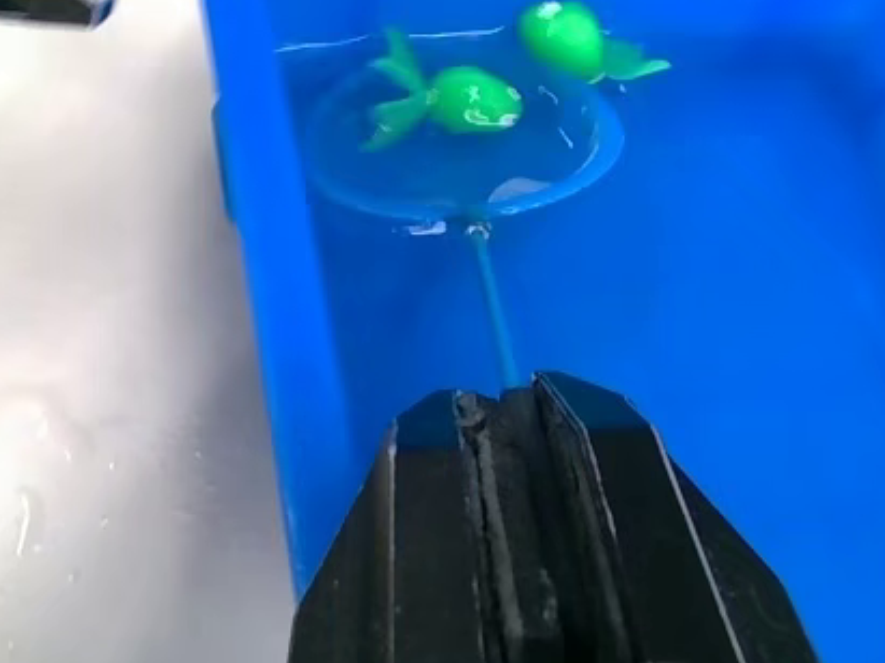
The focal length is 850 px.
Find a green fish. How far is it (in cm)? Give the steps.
Pixel: (448, 100)
Opposite edges: (403, 91), (523, 104)
Apparent span = √((523 − 403)² + (104 − 91)²) = 121 px
Actual span ≈ 3.0 cm
Depth = focal length × actual span / apparent span = 850 × 3.0 / 121 = 21.1 cm
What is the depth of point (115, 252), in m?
0.226
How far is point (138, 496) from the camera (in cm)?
19.4
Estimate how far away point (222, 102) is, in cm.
13.9
